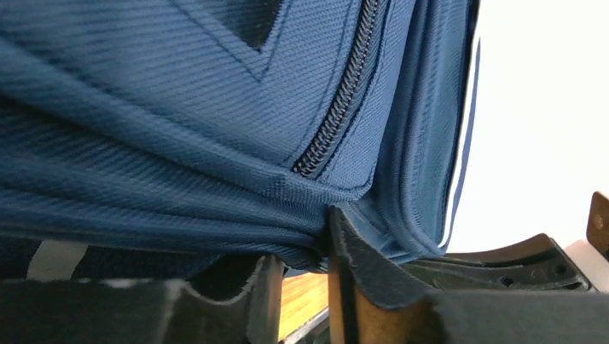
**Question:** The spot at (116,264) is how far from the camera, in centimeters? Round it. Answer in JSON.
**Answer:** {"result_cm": 9}

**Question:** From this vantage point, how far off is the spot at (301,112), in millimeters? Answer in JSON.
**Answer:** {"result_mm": 114}

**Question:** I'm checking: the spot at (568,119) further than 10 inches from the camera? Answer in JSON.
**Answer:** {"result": true}

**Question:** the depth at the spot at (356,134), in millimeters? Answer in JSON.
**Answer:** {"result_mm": 137}

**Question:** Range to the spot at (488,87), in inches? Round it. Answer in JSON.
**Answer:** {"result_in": 27}

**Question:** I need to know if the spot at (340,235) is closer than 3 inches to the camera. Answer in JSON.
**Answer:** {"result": false}

